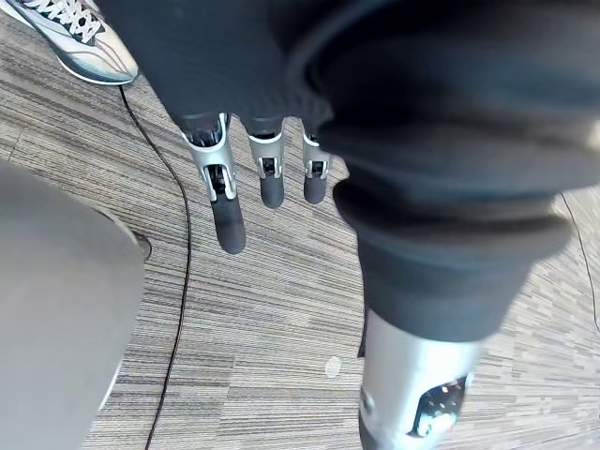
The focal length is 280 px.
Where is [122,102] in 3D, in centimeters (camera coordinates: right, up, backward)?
(-33.5, 23.9, -51.5)

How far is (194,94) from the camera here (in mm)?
89

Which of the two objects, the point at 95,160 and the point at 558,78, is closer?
the point at 558,78

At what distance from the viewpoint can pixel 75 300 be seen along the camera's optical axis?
181 millimetres

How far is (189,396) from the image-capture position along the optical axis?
0.583 m

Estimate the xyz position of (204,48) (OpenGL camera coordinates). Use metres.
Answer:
(-0.026, 0.047, -0.072)

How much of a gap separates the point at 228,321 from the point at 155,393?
0.592ft

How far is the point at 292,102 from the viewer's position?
0.086m

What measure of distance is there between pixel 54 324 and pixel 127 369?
44.4cm

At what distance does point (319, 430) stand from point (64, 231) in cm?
78.7

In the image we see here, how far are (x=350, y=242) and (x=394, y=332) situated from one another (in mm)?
735

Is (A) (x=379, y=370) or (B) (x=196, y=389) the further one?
(B) (x=196, y=389)

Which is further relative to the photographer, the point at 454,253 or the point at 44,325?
the point at 44,325

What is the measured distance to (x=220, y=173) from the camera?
0.134 metres

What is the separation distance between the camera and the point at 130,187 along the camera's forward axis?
0.524 m

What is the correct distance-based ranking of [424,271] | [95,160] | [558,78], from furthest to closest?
1. [95,160]
2. [424,271]
3. [558,78]

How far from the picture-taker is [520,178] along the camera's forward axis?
5.4cm

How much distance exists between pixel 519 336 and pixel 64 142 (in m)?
1.794

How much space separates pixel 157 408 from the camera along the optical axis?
0.551 m

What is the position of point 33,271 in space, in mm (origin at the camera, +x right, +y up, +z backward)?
(-160, -21, -166)

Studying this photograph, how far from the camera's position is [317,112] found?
8.5 centimetres

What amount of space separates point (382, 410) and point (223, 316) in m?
0.584

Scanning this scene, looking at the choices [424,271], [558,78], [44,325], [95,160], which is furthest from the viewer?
[95,160]
